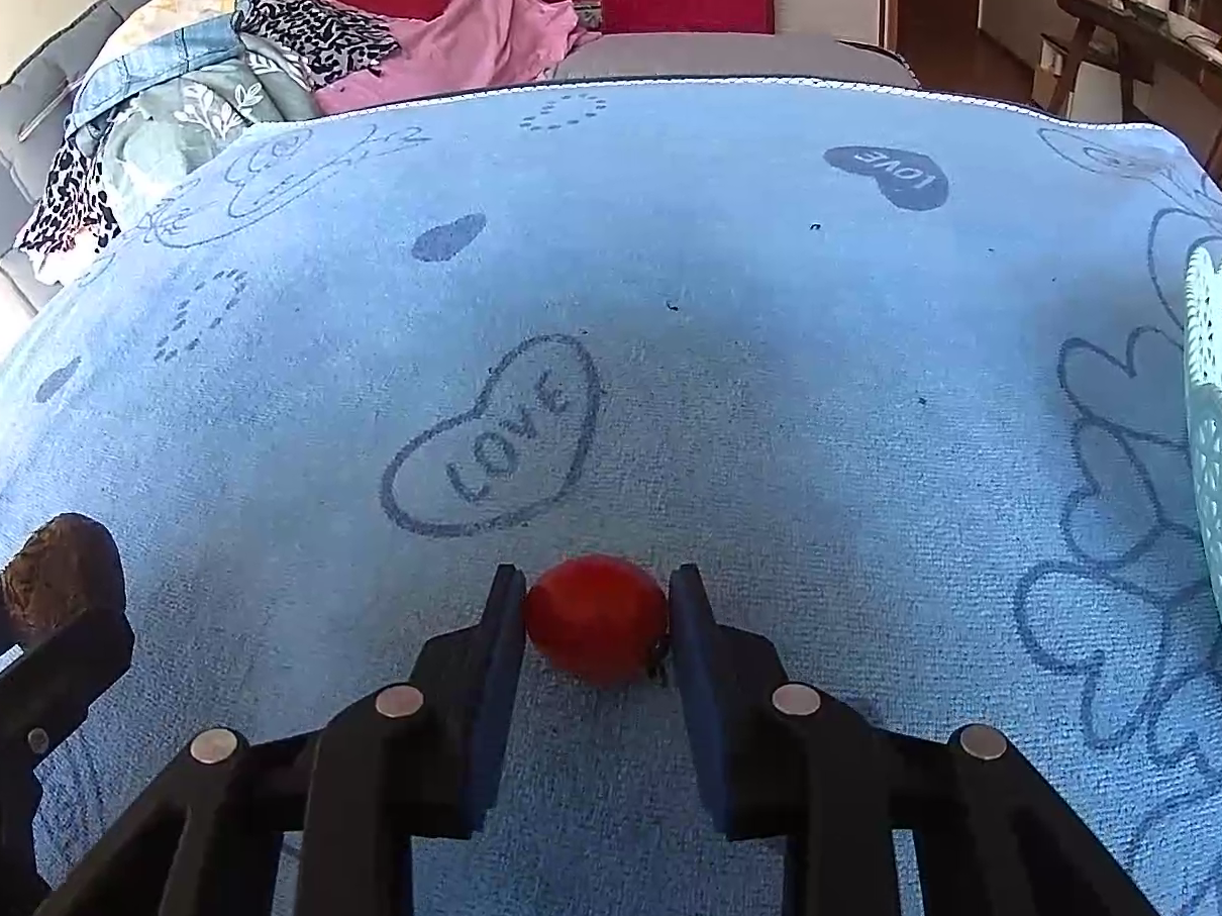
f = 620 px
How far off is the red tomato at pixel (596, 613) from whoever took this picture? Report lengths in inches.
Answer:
4.5 inches
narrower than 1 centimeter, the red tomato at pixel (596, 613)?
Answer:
no
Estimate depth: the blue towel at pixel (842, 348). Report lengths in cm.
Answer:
18.6 centimeters
